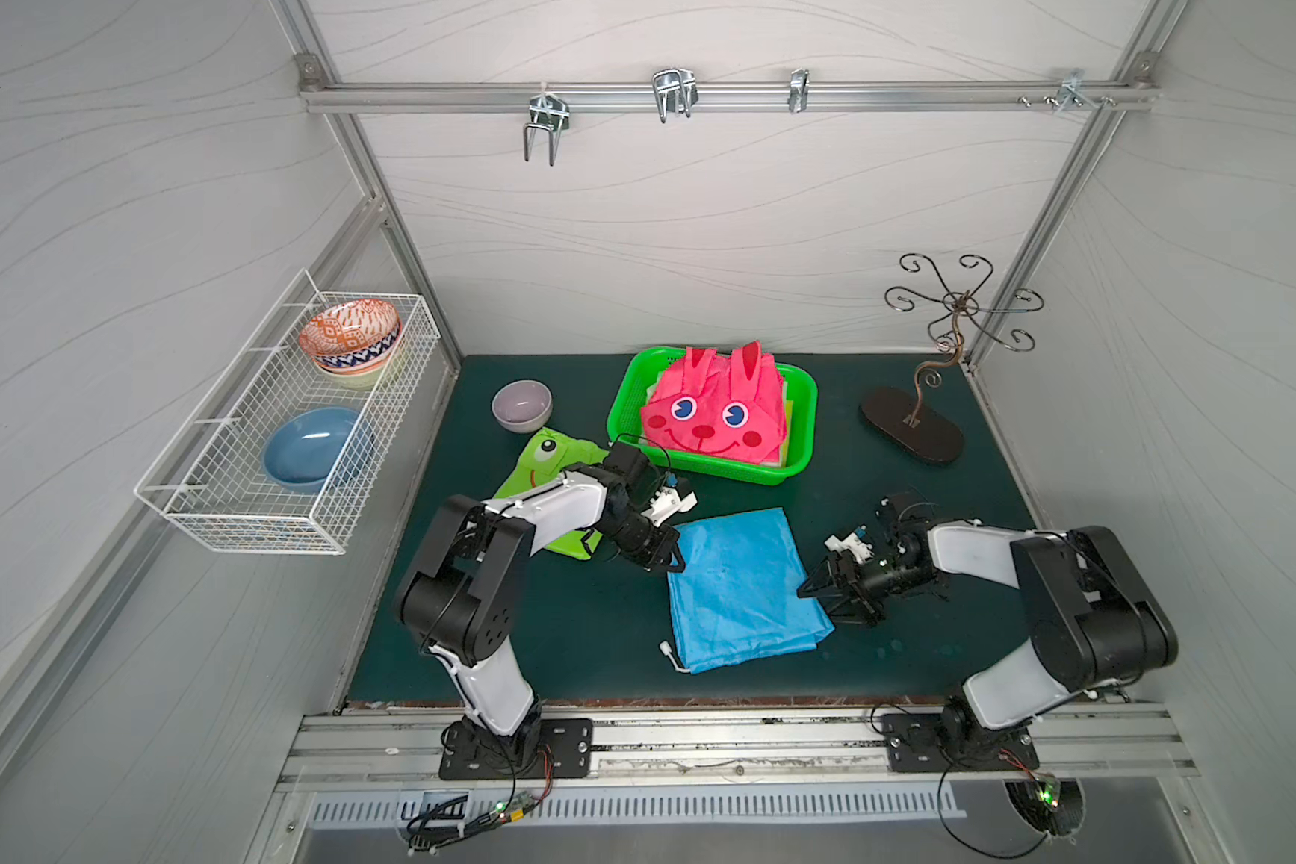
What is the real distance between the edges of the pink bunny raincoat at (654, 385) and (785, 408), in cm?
25.9
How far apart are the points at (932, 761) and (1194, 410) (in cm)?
58.9
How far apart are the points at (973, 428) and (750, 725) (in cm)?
73.6
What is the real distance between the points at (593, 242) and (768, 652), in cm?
79.1
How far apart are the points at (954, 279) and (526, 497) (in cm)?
75.6
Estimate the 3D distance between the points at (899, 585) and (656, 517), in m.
0.365
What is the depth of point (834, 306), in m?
1.186
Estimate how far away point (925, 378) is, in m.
1.018
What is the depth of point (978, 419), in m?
1.142
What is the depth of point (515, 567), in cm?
48.8
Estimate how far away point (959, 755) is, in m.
0.683
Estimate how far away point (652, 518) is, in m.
0.834
